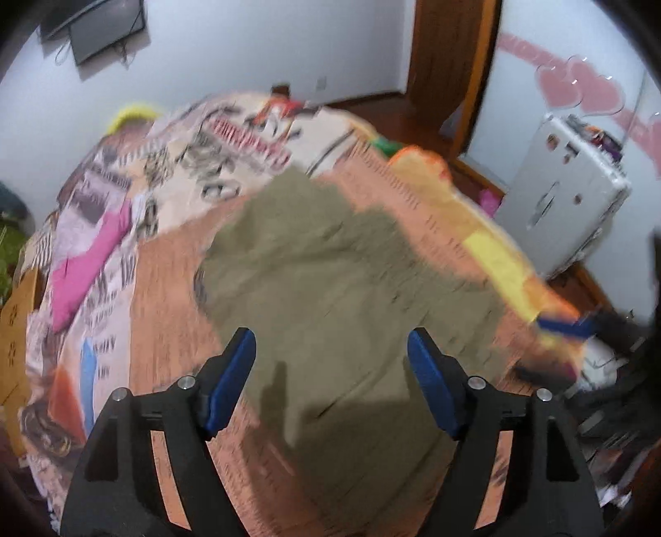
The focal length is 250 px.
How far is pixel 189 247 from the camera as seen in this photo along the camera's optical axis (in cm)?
30.6

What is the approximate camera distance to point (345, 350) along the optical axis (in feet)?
0.626

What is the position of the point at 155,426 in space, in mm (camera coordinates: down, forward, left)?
(50, 52, 54)

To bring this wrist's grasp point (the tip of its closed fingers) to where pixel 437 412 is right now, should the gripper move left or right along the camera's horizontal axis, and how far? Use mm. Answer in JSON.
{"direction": "right", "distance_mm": 36}

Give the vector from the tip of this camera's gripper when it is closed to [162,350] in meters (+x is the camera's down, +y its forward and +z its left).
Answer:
(0.049, 0.070, 0.167)

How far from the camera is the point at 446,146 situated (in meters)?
1.445

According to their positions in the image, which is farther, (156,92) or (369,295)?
(156,92)

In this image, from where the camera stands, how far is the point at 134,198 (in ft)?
1.291

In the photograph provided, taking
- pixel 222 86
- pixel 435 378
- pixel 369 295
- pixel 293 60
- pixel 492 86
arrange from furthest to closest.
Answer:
pixel 293 60 > pixel 222 86 > pixel 492 86 > pixel 369 295 > pixel 435 378

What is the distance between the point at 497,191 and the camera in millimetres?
1076

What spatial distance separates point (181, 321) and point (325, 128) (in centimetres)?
39.4

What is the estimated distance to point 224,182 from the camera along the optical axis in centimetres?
35.4

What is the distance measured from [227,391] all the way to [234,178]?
358mm

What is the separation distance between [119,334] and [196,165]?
352mm

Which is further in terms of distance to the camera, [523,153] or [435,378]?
[523,153]

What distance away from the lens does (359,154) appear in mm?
397

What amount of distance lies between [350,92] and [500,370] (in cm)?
211.6

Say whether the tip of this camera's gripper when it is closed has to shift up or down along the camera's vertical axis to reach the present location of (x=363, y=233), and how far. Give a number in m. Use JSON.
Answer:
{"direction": "up", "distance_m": 0.070}

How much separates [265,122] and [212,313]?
15.63 inches

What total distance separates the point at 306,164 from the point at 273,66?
137.5 cm

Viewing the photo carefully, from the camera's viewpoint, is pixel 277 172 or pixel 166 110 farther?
pixel 166 110

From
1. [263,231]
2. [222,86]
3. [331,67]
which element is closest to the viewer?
[263,231]

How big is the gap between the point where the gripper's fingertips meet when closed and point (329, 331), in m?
0.074

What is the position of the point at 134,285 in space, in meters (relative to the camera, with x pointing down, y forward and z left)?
(0.026, 0.262, 0.261)

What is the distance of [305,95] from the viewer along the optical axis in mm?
1504

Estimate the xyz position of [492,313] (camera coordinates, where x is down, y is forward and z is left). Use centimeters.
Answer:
(5.1, 23.4, -17.6)

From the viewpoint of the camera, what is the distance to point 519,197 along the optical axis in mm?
751
